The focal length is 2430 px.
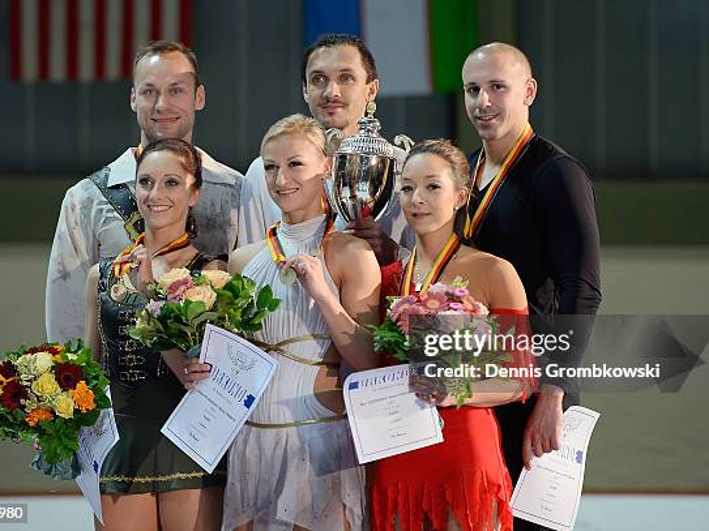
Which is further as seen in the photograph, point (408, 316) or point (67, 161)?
point (67, 161)

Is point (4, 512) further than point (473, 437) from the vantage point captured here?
Yes

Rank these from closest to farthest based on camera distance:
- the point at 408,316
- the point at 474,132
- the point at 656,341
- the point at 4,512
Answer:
1. the point at 408,316
2. the point at 656,341
3. the point at 4,512
4. the point at 474,132

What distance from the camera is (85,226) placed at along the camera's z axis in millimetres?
7853

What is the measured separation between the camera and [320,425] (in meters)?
6.35

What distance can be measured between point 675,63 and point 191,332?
465 inches

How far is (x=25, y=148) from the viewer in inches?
702

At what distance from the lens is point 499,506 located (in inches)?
241

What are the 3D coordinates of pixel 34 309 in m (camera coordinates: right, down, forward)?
(-2.21, 0.31, 16.73)

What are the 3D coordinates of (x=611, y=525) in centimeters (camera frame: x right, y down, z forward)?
(116, 117, 1096)

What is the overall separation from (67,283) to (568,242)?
1.83 metres

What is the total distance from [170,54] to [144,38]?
9.52 m

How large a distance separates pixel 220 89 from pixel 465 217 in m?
11.3

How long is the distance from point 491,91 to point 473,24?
10186 millimetres

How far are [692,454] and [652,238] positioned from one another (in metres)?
3.18

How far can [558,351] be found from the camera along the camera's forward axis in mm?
6786

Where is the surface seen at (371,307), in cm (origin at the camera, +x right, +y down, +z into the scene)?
(4, 11, 638)

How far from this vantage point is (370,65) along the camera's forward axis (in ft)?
25.8

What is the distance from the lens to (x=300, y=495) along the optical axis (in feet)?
20.6

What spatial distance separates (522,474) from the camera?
21.7 ft

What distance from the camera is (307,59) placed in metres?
7.92

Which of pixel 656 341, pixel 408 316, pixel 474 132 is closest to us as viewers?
pixel 408 316

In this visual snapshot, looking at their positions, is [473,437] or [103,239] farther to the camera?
[103,239]
